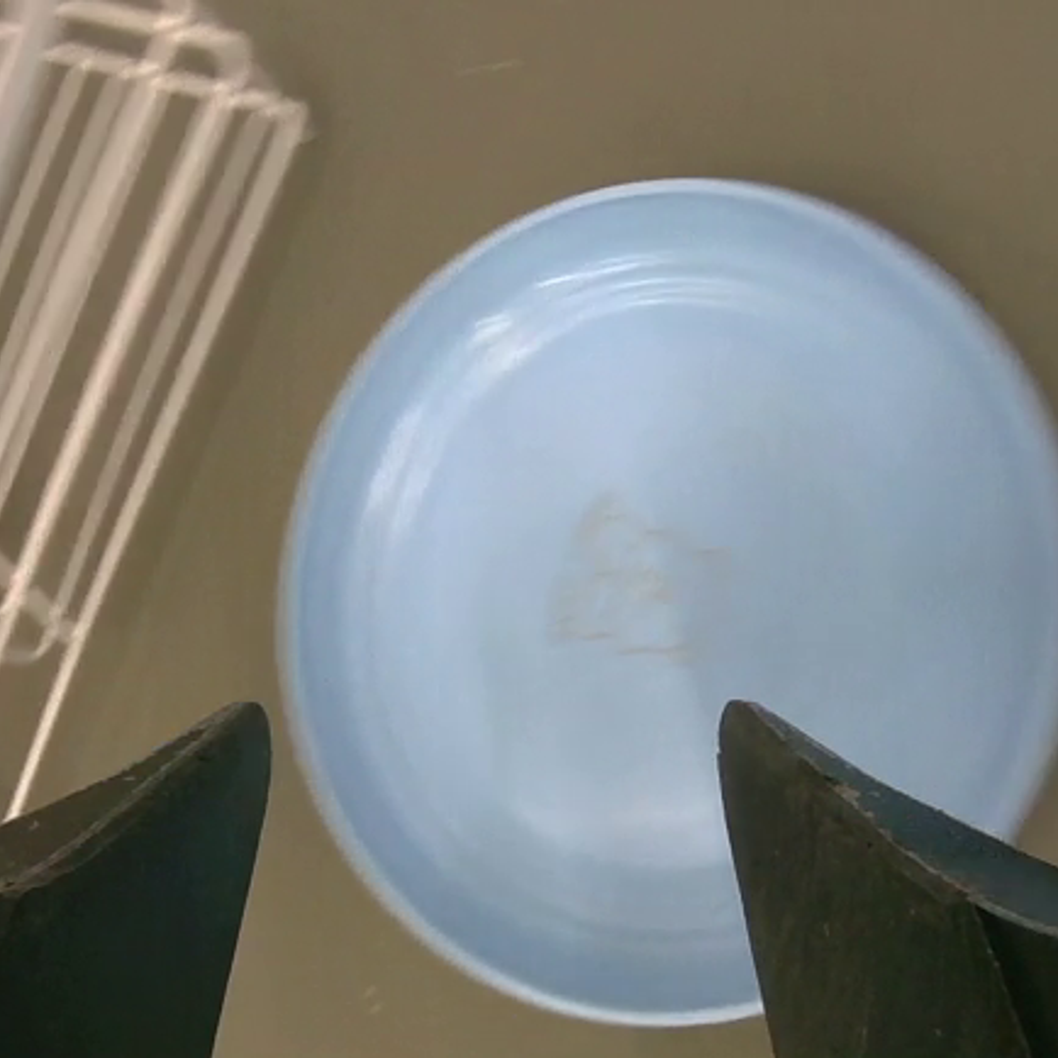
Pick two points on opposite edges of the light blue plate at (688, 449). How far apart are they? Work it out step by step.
Real size ≈ 19.8 cm
Edge pixels: (332, 825), (1010, 354)
Size in pixels = √((1010 − 332)² + (825 − 354)²) = 826 px
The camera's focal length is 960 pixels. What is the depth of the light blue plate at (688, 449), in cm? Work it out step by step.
Depth = focal length × real size / size in pixels = 960 × 19.8 / 826 = 23.0 cm
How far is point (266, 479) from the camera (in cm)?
32.7
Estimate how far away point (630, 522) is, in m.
0.243
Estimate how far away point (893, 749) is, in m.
0.206
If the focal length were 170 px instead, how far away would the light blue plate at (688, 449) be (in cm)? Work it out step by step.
Depth = focal length × real size / size in pixels = 170 × 19.8 / 826 = 4.1 cm
